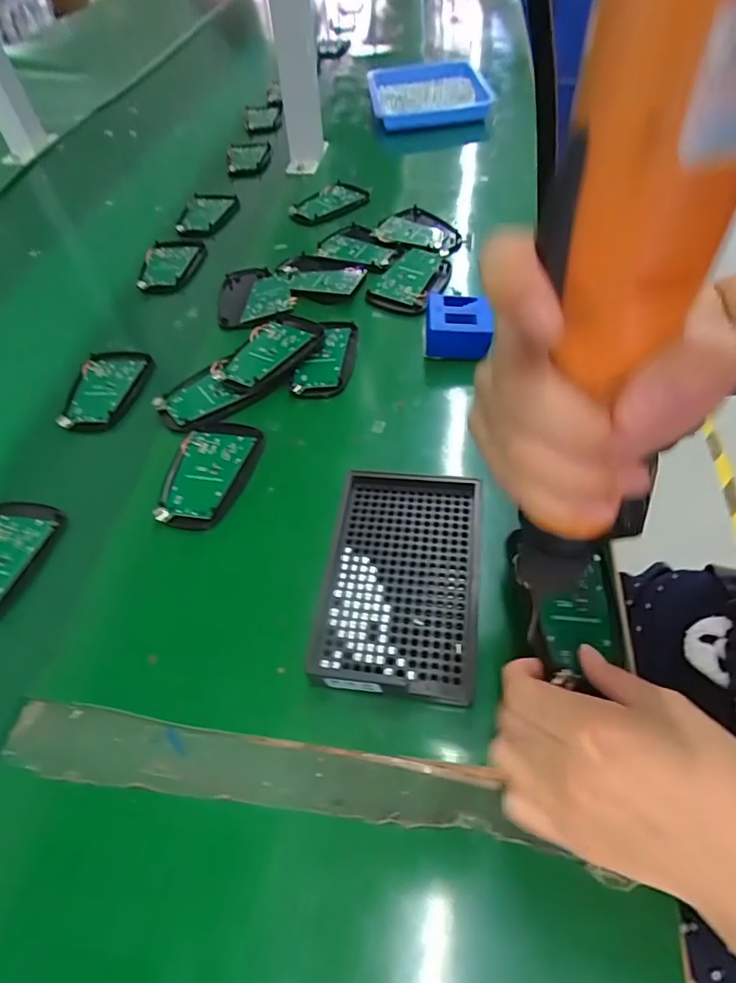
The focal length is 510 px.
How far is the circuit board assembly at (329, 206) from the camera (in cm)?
61.3
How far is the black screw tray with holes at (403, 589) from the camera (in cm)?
30.9
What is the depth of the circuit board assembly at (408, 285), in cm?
50.2
